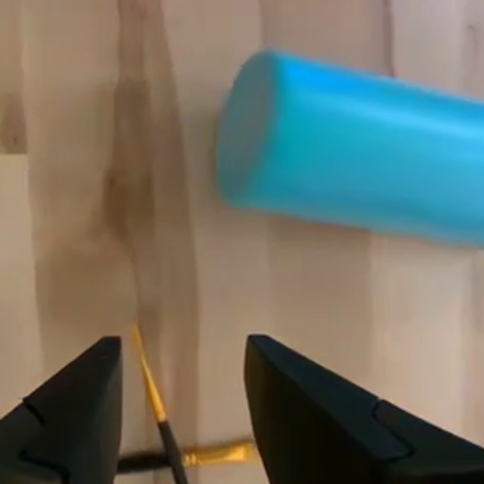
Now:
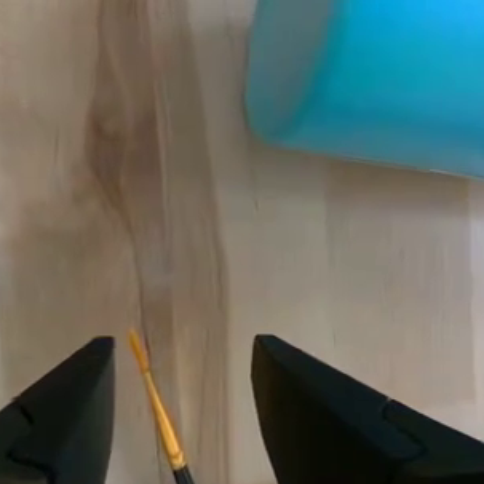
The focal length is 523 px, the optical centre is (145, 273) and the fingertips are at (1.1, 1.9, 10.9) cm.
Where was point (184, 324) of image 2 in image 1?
[168, 321]
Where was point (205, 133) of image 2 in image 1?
[186, 189]
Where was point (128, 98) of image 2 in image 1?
[134, 163]
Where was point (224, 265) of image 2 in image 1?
[197, 282]
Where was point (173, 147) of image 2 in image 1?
[163, 199]
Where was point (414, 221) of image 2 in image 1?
[331, 255]
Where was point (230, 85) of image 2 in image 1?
[205, 156]
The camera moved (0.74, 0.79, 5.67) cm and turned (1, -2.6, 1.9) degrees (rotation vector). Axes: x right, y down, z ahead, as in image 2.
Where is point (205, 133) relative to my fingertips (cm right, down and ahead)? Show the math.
Same point in image 1: (186, 189)
Lens distortion: small
With the camera's turn undone = (186, 189) rotated by (-1, 2.6, -1.9) degrees = (207, 196)
Shift in y = 196 - 133 = 63 px
Pixels from centre = 196 - 273 = -77 px
Depth = (focal length · move down - pixels from centre · move ahead) / shift = (523 · 0.79 - (-77) · 5.67) / 63 = (413.17 - (-436.59)) / 63 = 849.76 / 63 = 13.5 cm
Right of the camera = (x - centre x) · depth / focal length = (205 - 145) · 13.5 / 523 = 1.5 cm
Down from the camera = (y - centre y) · depth / focal length = (133 - 273) · 13.5 / 523 = -3.6 cm
Offset = (right, down, depth) - fingertips = (1.5, -3.6, 13.5) - (1.1, 1.9, 10.9) = (0.4, -5.5, 2.6) cm
Between the fingers? no
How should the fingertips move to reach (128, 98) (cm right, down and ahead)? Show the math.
Same point in image 1: (134, 163)
Lens distortion: small
With the camera's turn undone = (134, 163) rotated by (-1, 2.6, -1.9) degrees = (154, 173)
Shift in y = 173 - 98 = 75 px
Pixels from centre = 173 - 273 = -100 px
Depth = (focal length · move down - pixels from centre · move ahead) / shift = (523 · 0.79 - (-100) · 5.67) / 75 = (413.17 - (-567)) / 75 = 980.17 / 75 = 13.1 cm
Right of the camera = (x - centre x) · depth / focal length = (128 - 145) · 13.1 / 523 = -0.4 cm
Down from the camera = (y - centre y) · depth / focal length = (98 - 273) · 13.1 / 523 = -4.4 cm
Offset = (right, down, depth) - fingertips = (-0.4, -4.4, 13.1) - (1.1, 1.9, 10.9) = (-1.5, -6.3, 2.2) cm
Between the fingers? no
